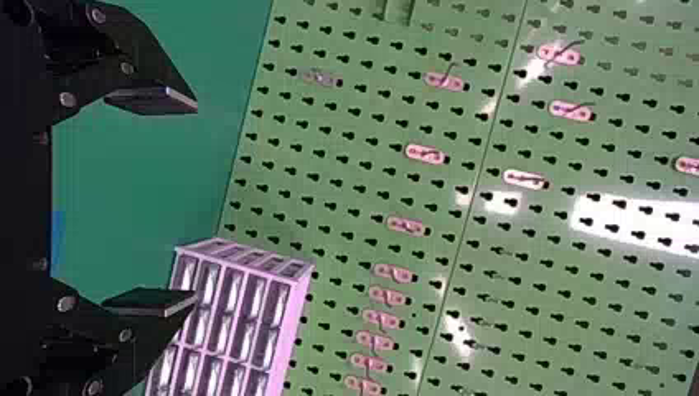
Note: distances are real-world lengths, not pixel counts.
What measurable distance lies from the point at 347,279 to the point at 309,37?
20.03 inches

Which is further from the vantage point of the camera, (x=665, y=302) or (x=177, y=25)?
(x=665, y=302)

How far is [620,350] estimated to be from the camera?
699 mm

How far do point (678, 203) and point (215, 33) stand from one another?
35.31 inches

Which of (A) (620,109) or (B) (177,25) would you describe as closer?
(B) (177,25)

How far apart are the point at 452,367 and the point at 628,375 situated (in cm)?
34.2

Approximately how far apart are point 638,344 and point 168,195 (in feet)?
2.992

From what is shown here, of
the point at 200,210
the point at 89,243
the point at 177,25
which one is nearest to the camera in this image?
the point at 89,243

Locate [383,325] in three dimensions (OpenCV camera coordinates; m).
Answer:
(0.072, 0.261, 0.740)

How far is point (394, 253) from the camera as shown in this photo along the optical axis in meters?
0.732

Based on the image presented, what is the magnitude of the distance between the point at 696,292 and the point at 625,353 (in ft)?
0.578

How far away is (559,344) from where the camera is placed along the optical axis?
0.709 m

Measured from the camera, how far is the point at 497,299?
0.720m

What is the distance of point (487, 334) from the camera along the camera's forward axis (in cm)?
72.2

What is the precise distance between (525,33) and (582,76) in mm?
139

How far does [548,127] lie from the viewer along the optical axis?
69.5 cm

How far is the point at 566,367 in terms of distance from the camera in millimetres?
709

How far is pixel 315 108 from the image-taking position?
0.736 meters

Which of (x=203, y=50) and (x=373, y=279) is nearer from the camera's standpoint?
(x=203, y=50)

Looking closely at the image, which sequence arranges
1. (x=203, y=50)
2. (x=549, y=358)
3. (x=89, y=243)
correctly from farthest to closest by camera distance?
1. (x=549, y=358)
2. (x=203, y=50)
3. (x=89, y=243)

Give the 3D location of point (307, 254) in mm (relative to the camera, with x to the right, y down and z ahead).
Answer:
(-86, 114, 749)

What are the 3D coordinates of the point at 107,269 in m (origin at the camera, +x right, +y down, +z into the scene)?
(-0.316, 0.091, 0.464)

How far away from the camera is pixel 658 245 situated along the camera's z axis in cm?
68.4
